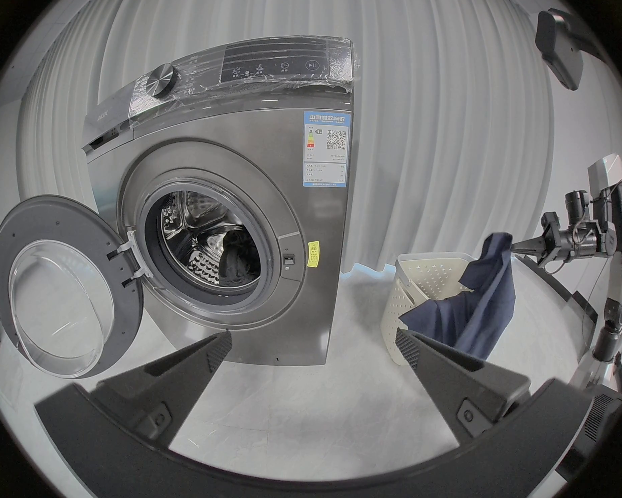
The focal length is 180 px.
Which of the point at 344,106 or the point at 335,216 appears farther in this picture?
the point at 335,216

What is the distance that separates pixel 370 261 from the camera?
1038 millimetres

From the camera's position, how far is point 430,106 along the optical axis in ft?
1.918

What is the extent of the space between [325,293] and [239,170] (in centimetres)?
28.7

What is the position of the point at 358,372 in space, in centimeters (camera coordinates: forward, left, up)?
(53.3, -17.1, -44.4)

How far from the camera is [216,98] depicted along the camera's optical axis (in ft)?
0.586

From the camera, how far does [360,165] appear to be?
72.5 cm

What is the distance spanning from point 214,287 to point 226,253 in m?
0.120

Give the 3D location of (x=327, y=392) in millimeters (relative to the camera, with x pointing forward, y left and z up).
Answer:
(474, -57, -474)

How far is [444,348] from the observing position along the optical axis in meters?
0.059

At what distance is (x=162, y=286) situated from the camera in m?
0.369

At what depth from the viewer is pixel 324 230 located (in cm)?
29.4

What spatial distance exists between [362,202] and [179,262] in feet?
2.721

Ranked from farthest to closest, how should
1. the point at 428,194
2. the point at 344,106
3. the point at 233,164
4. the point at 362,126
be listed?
the point at 428,194 > the point at 362,126 > the point at 233,164 > the point at 344,106

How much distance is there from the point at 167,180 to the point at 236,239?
316mm

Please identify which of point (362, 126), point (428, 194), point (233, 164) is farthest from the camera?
point (428, 194)

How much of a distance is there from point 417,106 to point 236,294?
42.30 inches

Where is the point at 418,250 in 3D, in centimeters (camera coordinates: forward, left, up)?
(96.6, -65.9, -1.1)

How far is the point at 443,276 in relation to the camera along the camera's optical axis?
2.041 feet

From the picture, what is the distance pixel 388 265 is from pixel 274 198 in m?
0.990

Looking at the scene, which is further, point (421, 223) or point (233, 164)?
point (421, 223)

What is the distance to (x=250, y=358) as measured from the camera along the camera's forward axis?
515mm

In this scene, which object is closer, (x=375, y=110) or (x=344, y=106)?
(x=344, y=106)
